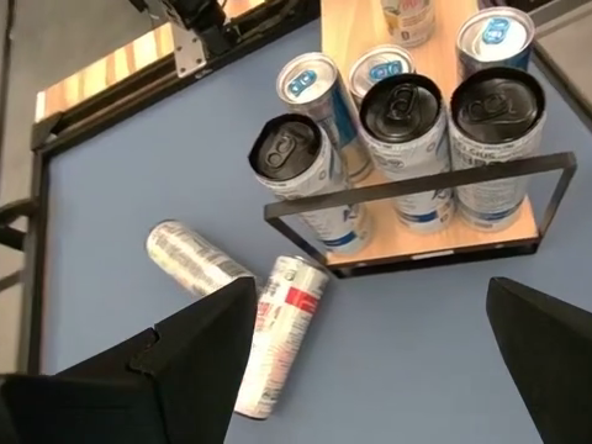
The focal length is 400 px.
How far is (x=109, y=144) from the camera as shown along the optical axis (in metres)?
0.698

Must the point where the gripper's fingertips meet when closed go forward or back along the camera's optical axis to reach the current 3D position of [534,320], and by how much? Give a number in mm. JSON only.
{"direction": "back", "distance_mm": 28}

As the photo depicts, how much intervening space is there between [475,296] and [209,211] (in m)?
0.352

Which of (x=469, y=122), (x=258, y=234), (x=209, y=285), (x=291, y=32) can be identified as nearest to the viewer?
(x=469, y=122)

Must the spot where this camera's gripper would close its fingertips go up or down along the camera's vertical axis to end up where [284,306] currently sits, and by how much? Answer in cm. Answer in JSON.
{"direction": "down", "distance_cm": 6.3}

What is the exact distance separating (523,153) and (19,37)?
3.638 m

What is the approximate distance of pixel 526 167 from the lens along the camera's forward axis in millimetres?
229

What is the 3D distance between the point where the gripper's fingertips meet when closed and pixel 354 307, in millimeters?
324

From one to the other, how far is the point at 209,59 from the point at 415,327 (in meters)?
0.526

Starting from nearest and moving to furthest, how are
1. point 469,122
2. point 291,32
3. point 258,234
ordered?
point 469,122
point 258,234
point 291,32

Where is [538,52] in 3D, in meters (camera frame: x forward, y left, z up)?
(0.451, -0.291, 0.204)

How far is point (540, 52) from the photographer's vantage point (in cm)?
44.9

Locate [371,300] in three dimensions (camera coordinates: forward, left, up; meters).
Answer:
(0.417, -0.081, -0.083)

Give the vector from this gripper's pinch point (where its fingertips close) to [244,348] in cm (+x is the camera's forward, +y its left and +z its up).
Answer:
(-1.1, 3.3, -1.1)

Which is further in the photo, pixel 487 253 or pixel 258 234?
pixel 258 234

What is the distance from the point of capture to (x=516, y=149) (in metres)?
0.225

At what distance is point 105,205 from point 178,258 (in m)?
0.237

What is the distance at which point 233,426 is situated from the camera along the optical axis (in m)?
0.419

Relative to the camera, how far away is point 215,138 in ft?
1.998

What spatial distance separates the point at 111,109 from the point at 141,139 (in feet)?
0.322

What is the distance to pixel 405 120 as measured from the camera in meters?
0.250

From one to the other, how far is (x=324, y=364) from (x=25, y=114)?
274.1 cm

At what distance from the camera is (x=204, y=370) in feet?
0.249

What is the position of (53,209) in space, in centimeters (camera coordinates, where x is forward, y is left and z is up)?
(67.8, 38.6, 2.0)

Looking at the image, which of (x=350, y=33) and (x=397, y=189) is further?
(x=350, y=33)

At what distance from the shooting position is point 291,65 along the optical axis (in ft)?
1.105

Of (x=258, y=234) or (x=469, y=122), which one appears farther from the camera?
(x=258, y=234)
